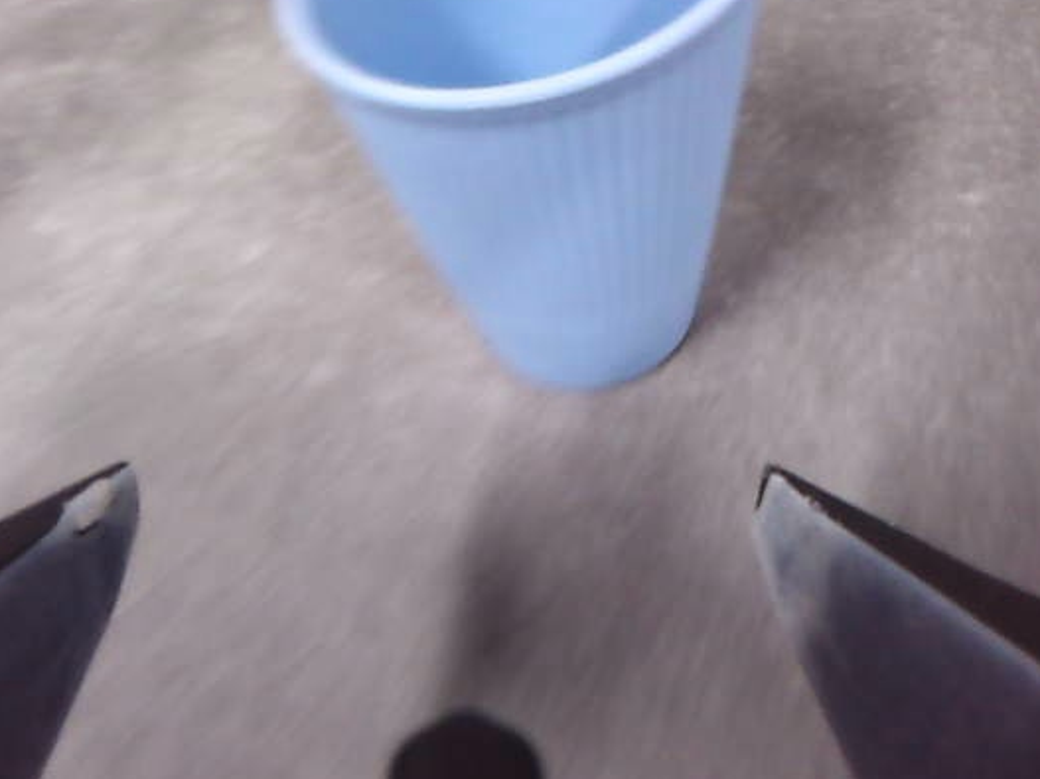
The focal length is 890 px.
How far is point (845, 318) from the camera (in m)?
0.211
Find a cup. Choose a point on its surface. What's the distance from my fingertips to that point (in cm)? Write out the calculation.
Where the fingertips would meet: pixel (451, 486), depth ≈ 13.4 cm
Cup: pixel (521, 20), depth ≈ 19.1 cm
Forward = object depth - fingertip depth = 19.1 - 13.4 = 5.7 cm
Right of the fingertips ≈ 1.5 cm
Down from the fingertips ≈ -8.9 cm
Straight-line distance = √(forward² + right² + down²) = √(5.7² + 1.5² + (-8.9)²) = 10.7 cm
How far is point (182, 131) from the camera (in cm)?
31.2
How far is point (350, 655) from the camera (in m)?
0.193
